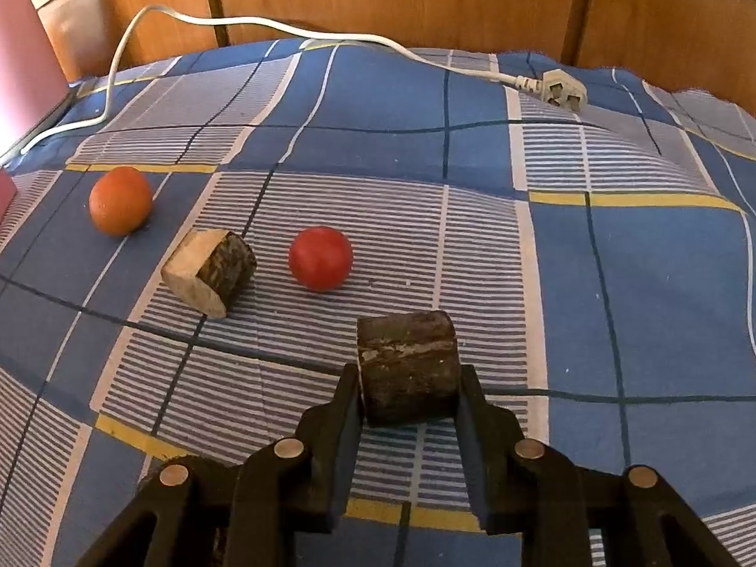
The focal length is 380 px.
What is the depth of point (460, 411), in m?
0.100
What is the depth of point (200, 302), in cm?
13.4
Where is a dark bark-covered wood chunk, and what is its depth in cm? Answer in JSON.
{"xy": [407, 367], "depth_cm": 10.2}
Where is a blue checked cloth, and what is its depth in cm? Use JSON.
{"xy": [634, 274], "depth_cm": 15.8}
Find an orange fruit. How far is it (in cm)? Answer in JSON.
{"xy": [120, 199], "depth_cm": 15.2}
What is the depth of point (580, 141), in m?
0.184
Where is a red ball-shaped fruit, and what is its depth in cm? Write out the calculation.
Position in the image: (319, 258)
Edge pixels: (287, 259), (353, 259)
Apparent size = 353 - 287 = 66 px
True size ~ 2.5 cm
Distance = focal length * true size / apparent size = 380 * 2.5 / 66 = 14.4 cm
